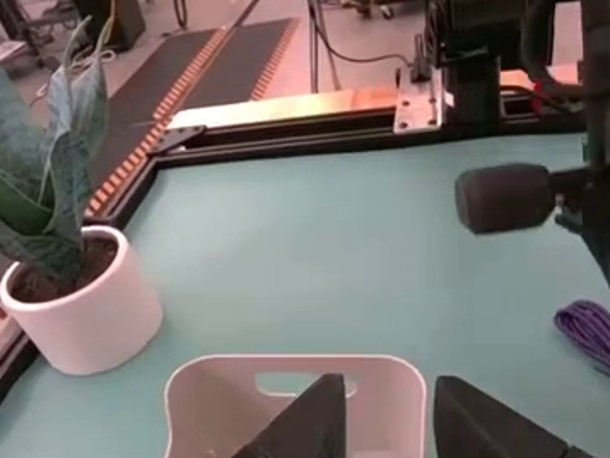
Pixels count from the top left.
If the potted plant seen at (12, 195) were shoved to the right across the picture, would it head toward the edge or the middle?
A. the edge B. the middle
B
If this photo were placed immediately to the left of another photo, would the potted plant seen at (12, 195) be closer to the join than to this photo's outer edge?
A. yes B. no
B
